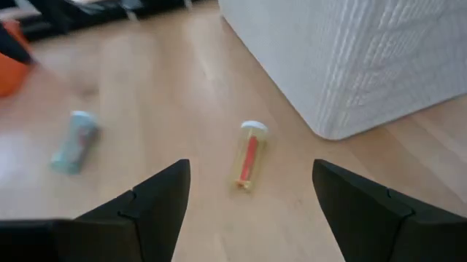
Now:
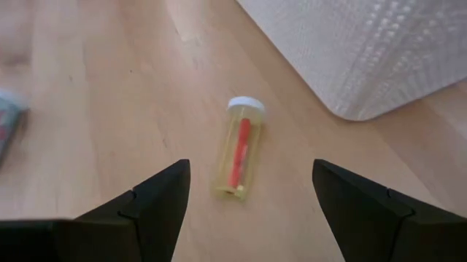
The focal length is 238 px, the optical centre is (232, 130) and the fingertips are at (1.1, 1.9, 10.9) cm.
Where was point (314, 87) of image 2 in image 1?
[302, 114]
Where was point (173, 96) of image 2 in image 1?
[201, 122]
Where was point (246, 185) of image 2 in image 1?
[252, 182]
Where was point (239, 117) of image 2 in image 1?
[248, 135]
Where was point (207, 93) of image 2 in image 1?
[227, 120]
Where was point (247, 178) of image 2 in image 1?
[253, 177]
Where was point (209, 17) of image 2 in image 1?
[228, 63]
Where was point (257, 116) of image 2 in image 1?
[262, 135]
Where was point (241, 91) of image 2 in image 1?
[251, 118]
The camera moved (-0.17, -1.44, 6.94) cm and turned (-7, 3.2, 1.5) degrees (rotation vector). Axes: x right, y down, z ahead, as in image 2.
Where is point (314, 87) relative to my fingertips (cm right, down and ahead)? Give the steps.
Same point in image 1: (302, 114)
Lens distortion: small
With the camera's turn undone = (302, 114) rotated by (7, -3.2, -1.5) degrees = (288, 83)
Parallax in x = 288 − 314 = -26 px
Pixels from centre = 288 − 232 = 56 px
Depth = (focal length × move right − pixels from centre × move ahead) ÷ parallax = (238 × (-0.17) − 56 × 6.94) ÷ (-26) = (-40.46 − 388.64) ÷ (-26) = -429.1 ÷ (-26) = 16.5 cm
Right of the camera = (x − centre x) × depth ÷ focal length = (314 − 232) × 16.5 ÷ 238 = 5.7 cm
Down from the camera = (y − centre y) × depth ÷ focal length = (87 − 130) × 16.5 ÷ 238 = -3.0 cm
From the fingertips = (right, down, depth) − fingertips = (5.7, -3.0, 16.5) − (1.1, 1.9, 10.9) = (4.6, -4.9, 5.6) cm
Would closing now pinch that exact spot? no
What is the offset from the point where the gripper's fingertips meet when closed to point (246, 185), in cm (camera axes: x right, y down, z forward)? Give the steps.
Same point in image 1: (252, 182)
Lens distortion: small
With the camera's turn undone = (252, 182) rotated by (7, -3.2, -1.5) degrees = (239, 152)
Parallax in y = 152 − 185 = -33 px
Pixels from centre = 152 − 130 = 22 px
Depth = (focal length × move down − pixels from centre × move ahead) ÷ parallax = (238 × (-1.44) − 22 × 6.94) ÷ (-33) = (-342.72 − 152.68) ÷ (-33) = -495.4 ÷ (-33) = 15.0 cm
Right of the camera = (x − centre x) × depth ÷ focal length = (246 − 232) × 15.0 ÷ 238 = 0.9 cm
Down from the camera = (y − centre y) × depth ÷ focal length = (185 − 130) × 15.0 ÷ 238 = 3.5 cm
From the fingertips = (right, down, depth) − fingertips = (0.9, 3.5, 15.0) − (1.1, 1.9, 10.9) = (-0.2, 1.6, 4.1) cm
Would closing now pinch that exact spot? no
